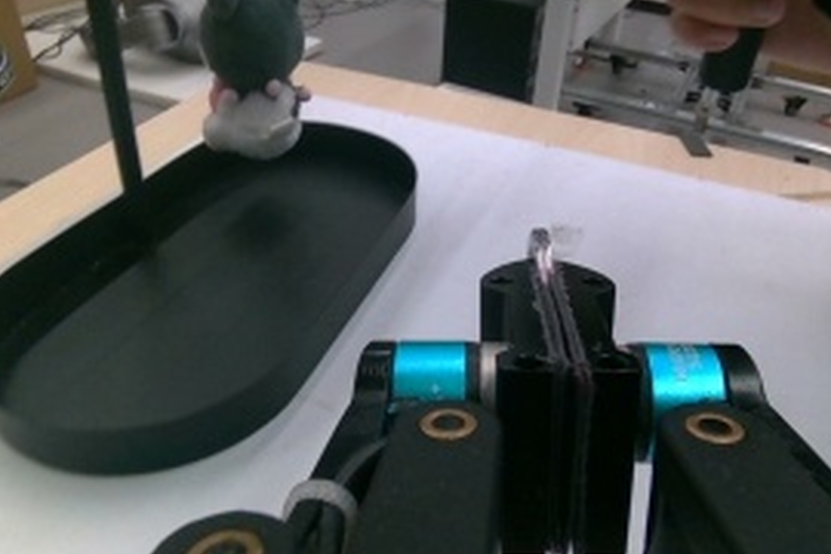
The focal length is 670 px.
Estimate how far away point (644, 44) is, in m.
2.859
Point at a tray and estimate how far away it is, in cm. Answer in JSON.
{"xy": [152, 330], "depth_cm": 34.4}
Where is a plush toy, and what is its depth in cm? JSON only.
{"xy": [253, 32], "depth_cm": 38.6}
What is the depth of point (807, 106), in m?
2.560
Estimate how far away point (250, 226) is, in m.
0.426
